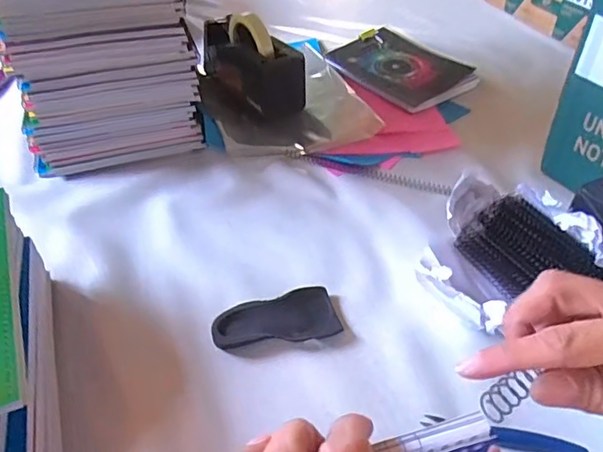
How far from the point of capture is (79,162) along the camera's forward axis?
0.69 meters

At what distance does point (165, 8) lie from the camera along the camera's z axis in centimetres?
61.6

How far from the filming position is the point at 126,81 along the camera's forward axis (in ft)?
2.16

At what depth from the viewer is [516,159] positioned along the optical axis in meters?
0.70

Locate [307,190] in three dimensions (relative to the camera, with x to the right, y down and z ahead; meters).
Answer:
(0.008, -0.045, 0.658)

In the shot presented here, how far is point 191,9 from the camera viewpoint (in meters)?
1.15

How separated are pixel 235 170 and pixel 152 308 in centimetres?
22.8

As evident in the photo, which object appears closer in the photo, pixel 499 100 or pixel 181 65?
pixel 181 65

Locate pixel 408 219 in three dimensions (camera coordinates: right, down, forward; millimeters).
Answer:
(126, -8, 607)

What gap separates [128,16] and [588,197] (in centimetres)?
54.5

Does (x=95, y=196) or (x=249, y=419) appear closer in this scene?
(x=249, y=419)

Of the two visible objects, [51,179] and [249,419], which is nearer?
[249,419]

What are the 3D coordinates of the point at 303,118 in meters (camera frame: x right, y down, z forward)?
(0.004, -0.163, 0.789)

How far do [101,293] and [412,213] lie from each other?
1.167ft

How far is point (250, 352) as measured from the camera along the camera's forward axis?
0.48 metres

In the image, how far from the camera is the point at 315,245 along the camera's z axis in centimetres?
59.5

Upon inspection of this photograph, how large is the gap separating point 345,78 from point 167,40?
0.31m

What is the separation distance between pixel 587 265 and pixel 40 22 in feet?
2.08

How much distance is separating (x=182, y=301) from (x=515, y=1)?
1.71 m

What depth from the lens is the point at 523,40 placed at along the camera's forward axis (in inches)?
37.30

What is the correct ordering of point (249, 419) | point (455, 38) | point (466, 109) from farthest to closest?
point (455, 38)
point (466, 109)
point (249, 419)

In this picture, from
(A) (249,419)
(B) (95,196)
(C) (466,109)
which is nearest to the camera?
(A) (249,419)

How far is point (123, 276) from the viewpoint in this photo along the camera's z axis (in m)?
0.56
